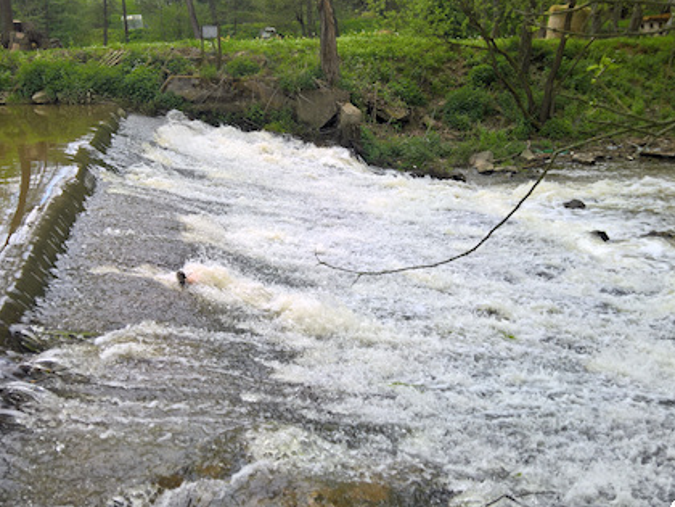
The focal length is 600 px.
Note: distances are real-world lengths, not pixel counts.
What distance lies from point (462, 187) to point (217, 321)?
24.7 feet

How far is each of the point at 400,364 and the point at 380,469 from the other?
119cm

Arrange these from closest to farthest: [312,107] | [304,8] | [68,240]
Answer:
1. [68,240]
2. [312,107]
3. [304,8]

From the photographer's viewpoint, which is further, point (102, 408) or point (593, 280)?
point (593, 280)

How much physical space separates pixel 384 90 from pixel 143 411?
14.2 metres

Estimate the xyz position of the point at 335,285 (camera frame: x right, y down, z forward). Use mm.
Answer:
(-21, 306, 5742)

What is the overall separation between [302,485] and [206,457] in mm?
550

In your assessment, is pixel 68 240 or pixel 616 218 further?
pixel 616 218

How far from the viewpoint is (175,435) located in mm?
3389

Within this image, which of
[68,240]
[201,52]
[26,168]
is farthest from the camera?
[201,52]

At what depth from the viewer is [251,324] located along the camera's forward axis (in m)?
4.81

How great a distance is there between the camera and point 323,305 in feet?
16.9

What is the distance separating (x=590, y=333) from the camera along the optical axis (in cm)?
498

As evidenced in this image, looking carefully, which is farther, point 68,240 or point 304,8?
point 304,8

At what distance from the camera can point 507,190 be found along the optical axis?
37.3 ft

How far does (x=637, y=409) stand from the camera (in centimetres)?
392

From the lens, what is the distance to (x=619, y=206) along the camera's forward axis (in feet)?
31.9

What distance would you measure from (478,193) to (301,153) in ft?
14.1

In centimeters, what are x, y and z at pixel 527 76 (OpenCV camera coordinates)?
(559, -519, 1749)

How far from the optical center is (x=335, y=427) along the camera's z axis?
360 cm

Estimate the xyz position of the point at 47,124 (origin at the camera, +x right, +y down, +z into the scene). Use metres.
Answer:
(-6.09, -2.70, 12.80)

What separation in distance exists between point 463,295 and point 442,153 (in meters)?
8.78

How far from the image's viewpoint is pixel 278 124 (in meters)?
14.5
